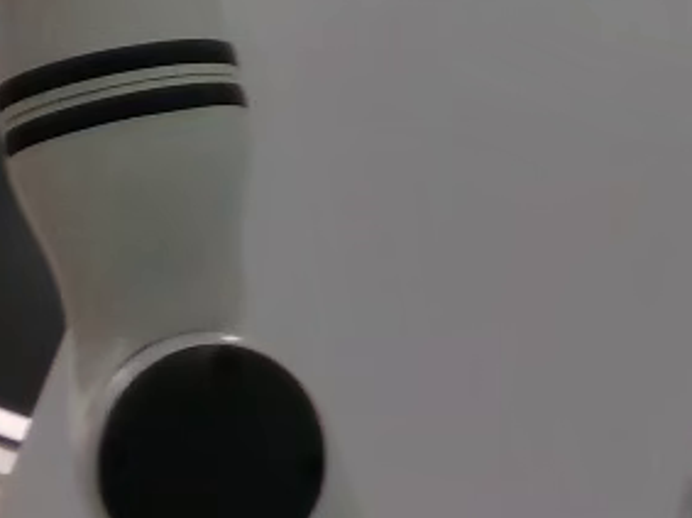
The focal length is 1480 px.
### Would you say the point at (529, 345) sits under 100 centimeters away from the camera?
Yes.

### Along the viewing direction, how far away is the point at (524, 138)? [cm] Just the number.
70.8

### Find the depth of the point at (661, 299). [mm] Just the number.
700

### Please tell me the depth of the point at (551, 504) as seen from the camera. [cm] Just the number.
70.1

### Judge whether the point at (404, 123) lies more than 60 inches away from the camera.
No.

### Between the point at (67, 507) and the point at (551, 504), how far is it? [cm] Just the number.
22.9

